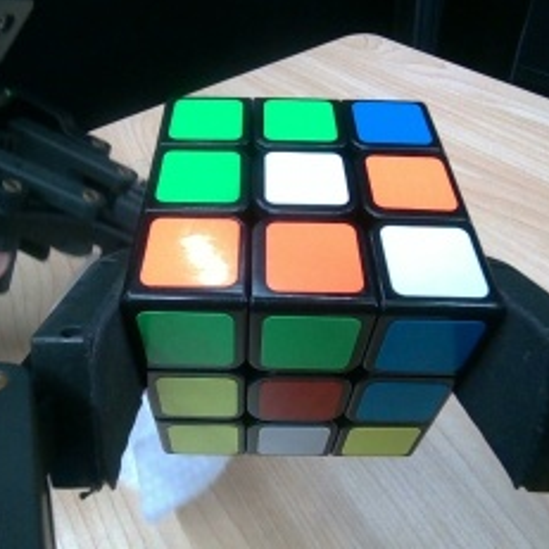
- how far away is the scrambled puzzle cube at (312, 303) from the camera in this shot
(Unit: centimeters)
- 6.8 centimeters
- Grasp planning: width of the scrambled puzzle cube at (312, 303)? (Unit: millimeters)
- 49 millimeters
